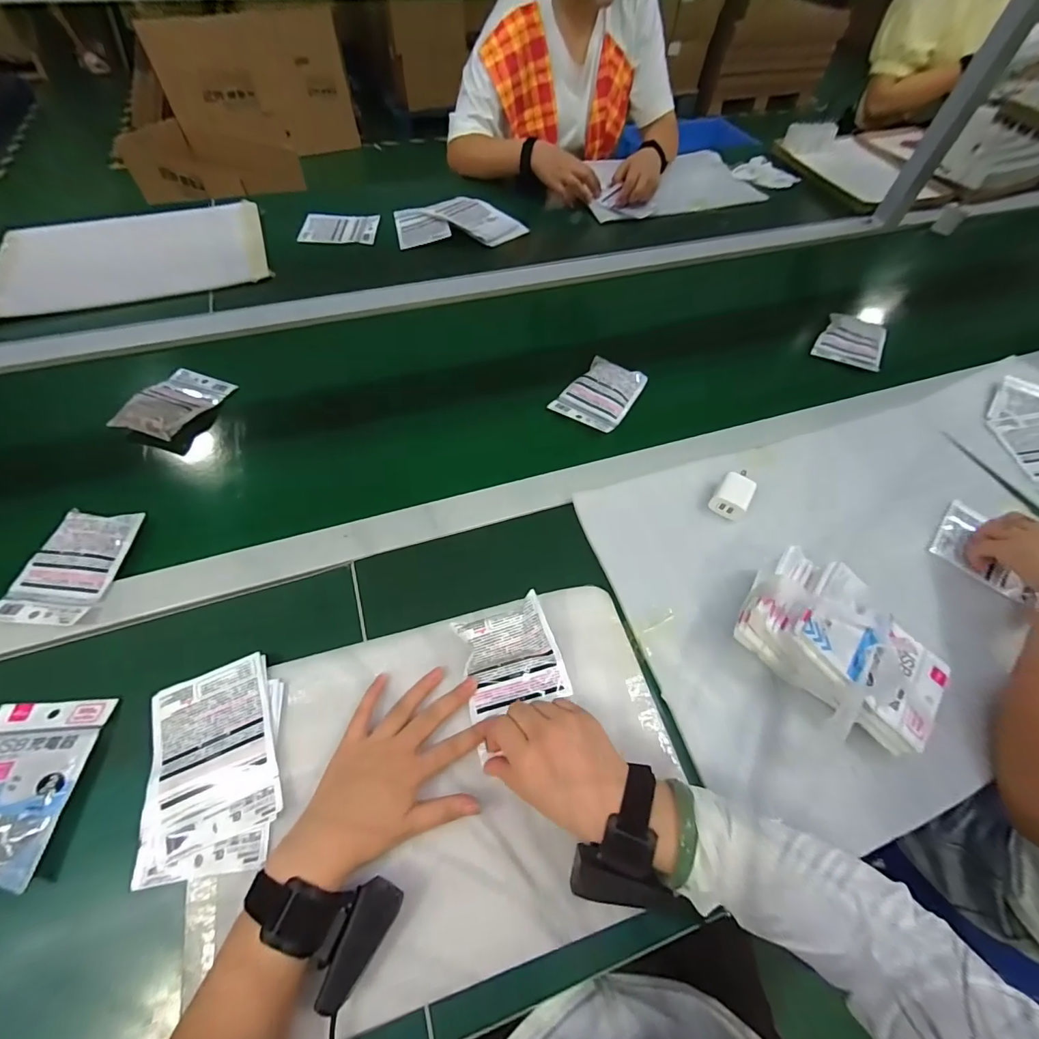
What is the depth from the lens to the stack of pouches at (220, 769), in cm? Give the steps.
Edges: (258, 653), (160, 859)
Real size parallel to the image plane ≈ 19.7 cm
Apparent size = sqrt((258 - 160)^2 + (859 - 653)^2) = 228 px
Focal length ≈ 460 px
Distance = focal length * real size / apparent size = 460 * 19.7 / 228 = 39.7 cm
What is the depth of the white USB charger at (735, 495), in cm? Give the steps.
Edges: (744, 471), (718, 515)
Real size parallel to the image plane ≈ 6.3 cm
Apparent size = sqrt((744 - 718)^2 + (515 - 471)^2) = 51 px
Distance = focal length * real size / apparent size = 460 * 6.3 / 51 = 56.8 cm
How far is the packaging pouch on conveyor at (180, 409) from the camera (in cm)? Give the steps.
Edges: (106, 424), (237, 387)
Real size parallel to the image plane ≈ 18.5 cm
Apparent size = sqrt((237 - 106)^2 + (424 - 387)^2) = 136 px
Distance = focal length * real size / apparent size = 460 * 18.5 / 136 = 62.6 cm
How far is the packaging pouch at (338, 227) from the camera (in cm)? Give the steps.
Edges: (300, 228), (377, 230)
Real size parallel to the image plane ≈ 14.9 cm
Apparent size = sqrt((377 - 300)^2 + (230 - 228)^2) = 77 px
Distance = focal length * real size / apparent size = 460 * 14.9 / 77 = 89.0 cm
